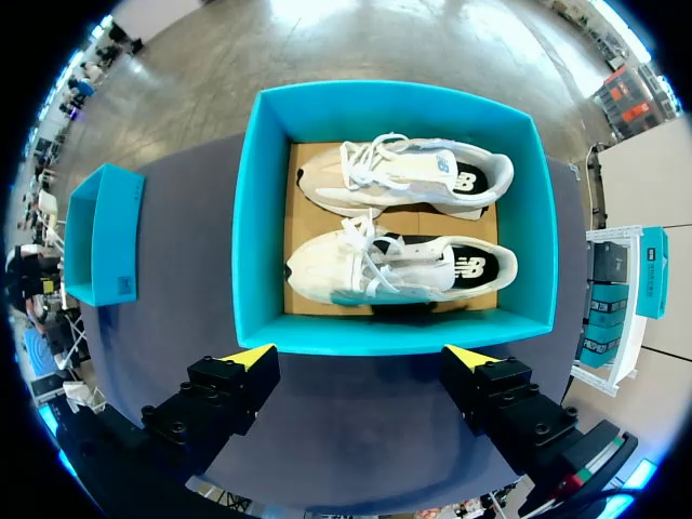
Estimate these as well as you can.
Query: What distance separates the shoes near (401, 269) from the camera, in millimetres? No need to be exact. Don't use digits.
Result: two hundred thirty-seven millimetres
Query: How far away from the viewer does the spot at pixel (221, 162) sit, in millimetres? No need to be exact. Don't use digits.
Result: three hundred thirty-nine millimetres
Query: Q: distance between the shoes near (401, 269) and the spot at pixel (466, 94), in millimetres? No need to be exact. Don't use digits.
Result: two hundred thirty-five millimetres
Query: Distance between the spot at pixel (271, 322) and the spot at pixel (353, 180) please
Use millimetres. No need to be exact. Don't use digits.
Result: two hundred eight millimetres
